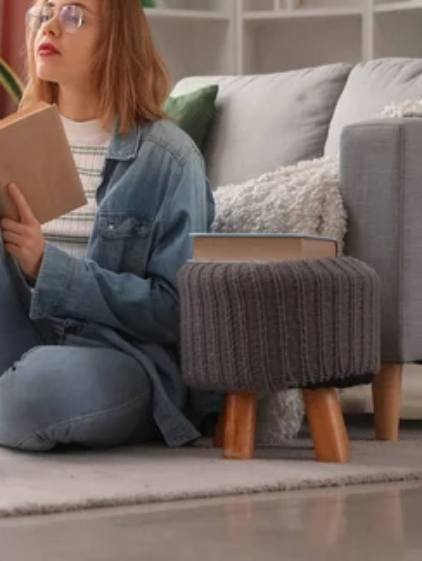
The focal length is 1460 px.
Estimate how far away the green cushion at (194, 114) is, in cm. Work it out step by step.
Edges: (201, 86), (201, 152)
Real size: about 14.6 cm
Size in the image = 152 - 86 = 66 px
Depth = focal length * real size / size in the image = 1460 * 14.6 / 66 = 323.0 cm
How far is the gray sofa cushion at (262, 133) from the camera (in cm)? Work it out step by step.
Edges: (173, 88), (349, 73)
Real size: about 38.0 cm
Size in the image = sqrt((349 - 173)^2 + (88 - 73)^2) = 177 px
Depth = focal length * real size / size in the image = 1460 * 38.0 / 177 = 313.4 cm
